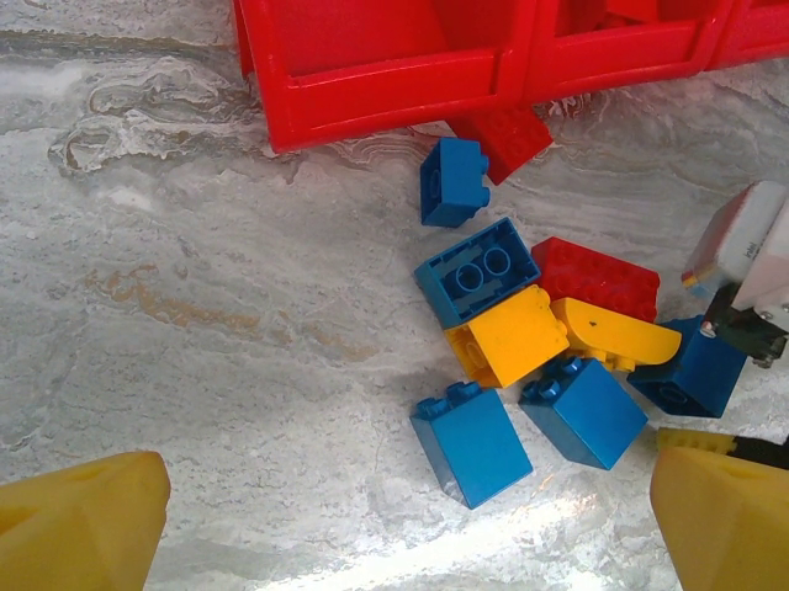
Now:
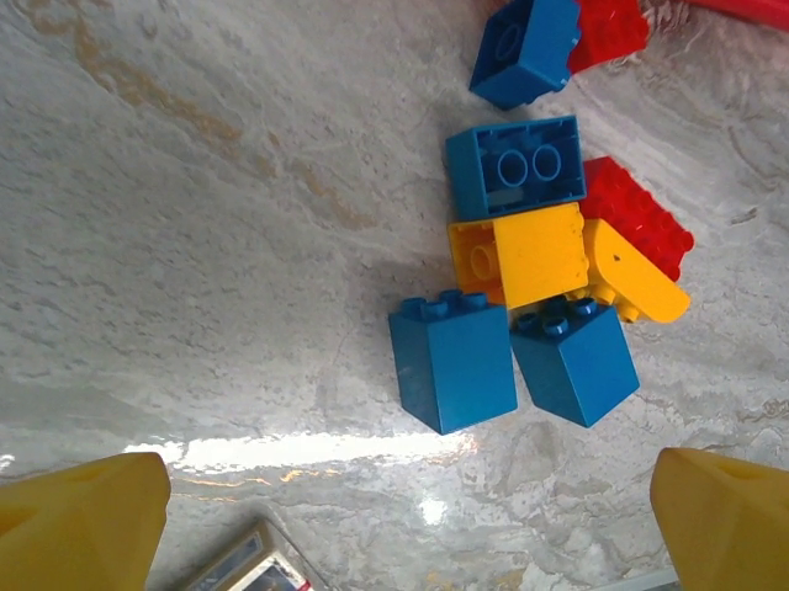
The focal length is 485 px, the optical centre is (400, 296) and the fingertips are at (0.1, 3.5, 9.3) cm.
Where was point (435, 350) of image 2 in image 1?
[444, 440]
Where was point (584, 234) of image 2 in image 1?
[552, 307]
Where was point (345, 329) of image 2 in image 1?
[377, 440]
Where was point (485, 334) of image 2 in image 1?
[483, 414]
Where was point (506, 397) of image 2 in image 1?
[519, 462]
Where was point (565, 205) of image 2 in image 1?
[524, 289]
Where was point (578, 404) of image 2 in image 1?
[592, 451]
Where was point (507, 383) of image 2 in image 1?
[516, 450]
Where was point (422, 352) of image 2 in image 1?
[436, 444]
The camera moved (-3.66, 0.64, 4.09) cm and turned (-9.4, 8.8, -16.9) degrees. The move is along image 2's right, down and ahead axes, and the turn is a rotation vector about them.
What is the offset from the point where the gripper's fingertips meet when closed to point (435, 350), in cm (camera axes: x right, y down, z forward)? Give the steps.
Same point in image 1: (444, 440)
Lens distortion: small
With the camera's turn undone = (444, 440) rotated by (9.4, -8.8, 16.9) degrees = (339, 354)
Shift in x = 339 - 435 = -96 px
Pixels from centre = 339 - 400 = -61 px
Depth = (focal length · move right - pixels from centre · move ahead) / shift = (485 · (-3.66) - (-61) · 4.09) / (-96) = (-1775.1 - (-249.49)) / (-96) = -1525.61 / (-96) = 15.9 cm
Right of the camera = (x - centre x) · depth / focal length = (435 - 400) · 15.9 / 485 = 1.1 cm
Down from the camera = (y - centre y) · depth / focal length = (350 - 296) · 15.9 / 485 = 1.8 cm
Offset = (right, down, depth) - fingertips = (1.1, 1.8, 15.9) - (0.1, 3.5, 9.3) = (1.0, -1.7, 6.6) cm
Would the fingertips close on that exact spot? no
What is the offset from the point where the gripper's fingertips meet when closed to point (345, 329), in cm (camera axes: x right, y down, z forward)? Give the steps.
Same point in image 1: (377, 440)
Lens distortion: small
With the camera's turn undone = (377, 440) rotated by (9.4, -8.8, 16.9) degrees = (275, 337)
Shift in x = 275 - 345 = -70 px
Pixels from centre = 275 - 400 = -125 px
Depth = (focal length · move right - pixels from centre · move ahead) / shift = (485 · (-3.66) - (-125) · 4.09) / (-70) = (-1775.1 - (-511.25)) / (-70) = -1263.85 / (-70) = 18.1 cm
Right of the camera = (x - centre x) · depth / focal length = (345 - 400) · 18.1 / 485 = -2.1 cm
Down from the camera = (y - centre y) · depth / focal length = (329 - 296) · 18.1 / 485 = 1.2 cm
Offset = (right, down, depth) - fingertips = (-2.1, 1.2, 18.1) - (0.1, 3.5, 9.3) = (-2.2, -2.3, 8.8) cm
Would the fingertips close on that exact spot? no
